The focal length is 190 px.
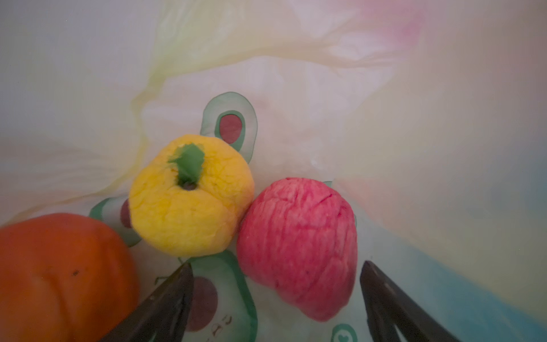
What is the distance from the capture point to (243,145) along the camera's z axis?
171mm

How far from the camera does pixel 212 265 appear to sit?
0.129 m

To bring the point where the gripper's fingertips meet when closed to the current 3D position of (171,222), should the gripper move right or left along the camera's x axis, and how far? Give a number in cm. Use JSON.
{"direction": "left", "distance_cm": 4.7}

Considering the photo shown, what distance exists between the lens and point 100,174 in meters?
0.140

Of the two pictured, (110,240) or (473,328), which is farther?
(473,328)

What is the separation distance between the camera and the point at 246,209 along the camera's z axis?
109 millimetres

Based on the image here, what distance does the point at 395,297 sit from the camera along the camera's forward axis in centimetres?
7.0

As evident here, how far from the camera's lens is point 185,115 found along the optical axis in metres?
0.172

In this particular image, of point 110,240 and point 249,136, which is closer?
point 110,240

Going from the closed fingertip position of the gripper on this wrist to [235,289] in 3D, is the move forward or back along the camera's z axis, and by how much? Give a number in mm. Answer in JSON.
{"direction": "forward", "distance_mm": 32}

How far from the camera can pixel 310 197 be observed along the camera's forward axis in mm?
100

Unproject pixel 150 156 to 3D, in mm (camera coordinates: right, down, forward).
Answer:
(-100, -5, 152)

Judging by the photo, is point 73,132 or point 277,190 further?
point 73,132

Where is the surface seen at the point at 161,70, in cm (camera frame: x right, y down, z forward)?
(-11.2, -8.4, 18.6)

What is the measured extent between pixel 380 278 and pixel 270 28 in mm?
268

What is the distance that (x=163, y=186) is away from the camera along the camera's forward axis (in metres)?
0.092

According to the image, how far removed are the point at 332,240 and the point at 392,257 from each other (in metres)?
0.104

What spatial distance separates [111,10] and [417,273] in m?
0.378

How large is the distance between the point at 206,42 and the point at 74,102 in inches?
5.14

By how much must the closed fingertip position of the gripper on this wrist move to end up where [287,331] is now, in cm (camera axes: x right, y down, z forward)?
(0.8, 5.0, 2.8)

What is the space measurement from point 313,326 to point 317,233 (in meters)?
0.078

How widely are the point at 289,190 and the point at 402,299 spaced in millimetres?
61

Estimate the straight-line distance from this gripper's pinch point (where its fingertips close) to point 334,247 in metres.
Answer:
0.032

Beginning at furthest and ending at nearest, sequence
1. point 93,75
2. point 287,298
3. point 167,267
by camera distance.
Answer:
point 93,75 → point 167,267 → point 287,298

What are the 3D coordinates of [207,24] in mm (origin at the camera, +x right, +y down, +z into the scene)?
(-81, -152, 224)

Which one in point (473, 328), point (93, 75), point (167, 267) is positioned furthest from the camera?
point (93, 75)

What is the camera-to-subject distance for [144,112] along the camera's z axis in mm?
166
